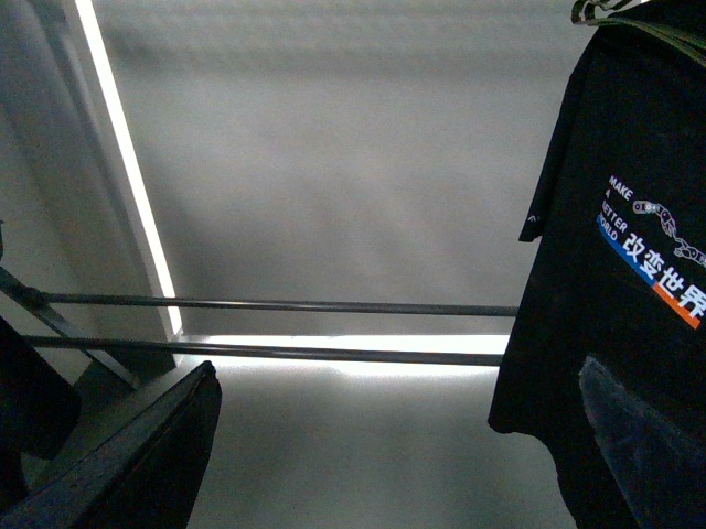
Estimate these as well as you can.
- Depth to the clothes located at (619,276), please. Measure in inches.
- Depth: 23.3 inches.
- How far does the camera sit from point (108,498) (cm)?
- About 6.2 centimetres.
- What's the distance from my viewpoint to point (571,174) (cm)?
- The depth is 63.2 centimetres.
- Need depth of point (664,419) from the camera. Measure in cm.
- 8.0 centimetres from the camera.
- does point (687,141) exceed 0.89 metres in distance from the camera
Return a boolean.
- False
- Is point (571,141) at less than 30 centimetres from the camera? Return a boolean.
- False
